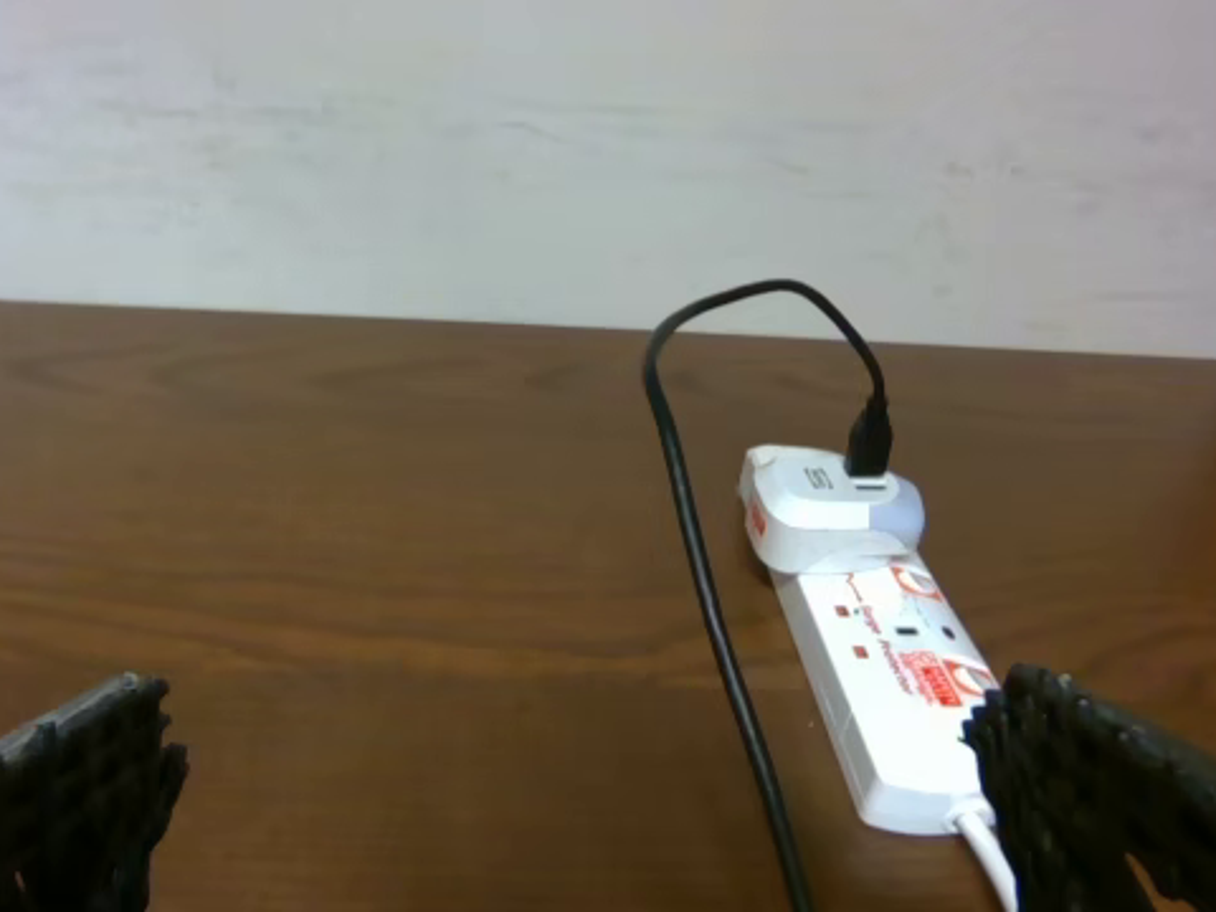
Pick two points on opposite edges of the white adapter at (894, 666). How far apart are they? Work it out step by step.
Actual size ≈ 15.7 cm
Opposite edges: (808, 449), (960, 830)
Size in pixels = √((960 - 808)² + (830 - 449)²) = 410 px
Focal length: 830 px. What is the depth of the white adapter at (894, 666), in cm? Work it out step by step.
Distance = focal length · actual size / size in pixels = 830 · 15.7 / 410 = 31.8 cm
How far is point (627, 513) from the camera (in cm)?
41.4
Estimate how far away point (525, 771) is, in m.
0.283
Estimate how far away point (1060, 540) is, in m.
0.419
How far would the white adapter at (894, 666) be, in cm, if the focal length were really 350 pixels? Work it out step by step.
Distance = focal length · actual size / size in pixels = 350 · 15.7 / 410 = 13.4 cm
